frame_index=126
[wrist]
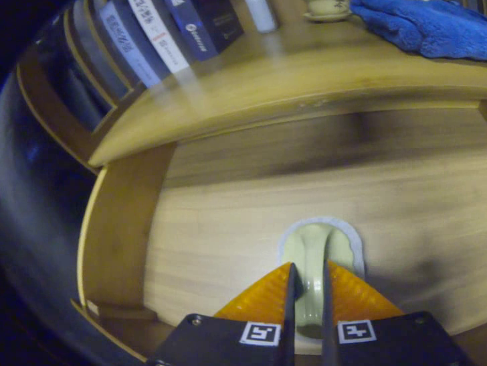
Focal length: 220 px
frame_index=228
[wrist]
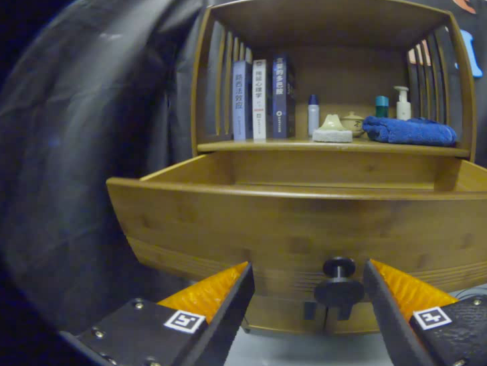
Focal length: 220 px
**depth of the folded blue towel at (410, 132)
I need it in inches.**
12.1 inches

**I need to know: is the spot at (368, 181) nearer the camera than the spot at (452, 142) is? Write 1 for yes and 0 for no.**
0

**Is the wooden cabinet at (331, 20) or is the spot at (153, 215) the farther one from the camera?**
the wooden cabinet at (331, 20)

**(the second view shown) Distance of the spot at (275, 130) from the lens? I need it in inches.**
21.1 inches

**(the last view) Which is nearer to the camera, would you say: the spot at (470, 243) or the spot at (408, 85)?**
the spot at (470, 243)

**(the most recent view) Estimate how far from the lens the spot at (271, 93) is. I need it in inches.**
21.2 inches

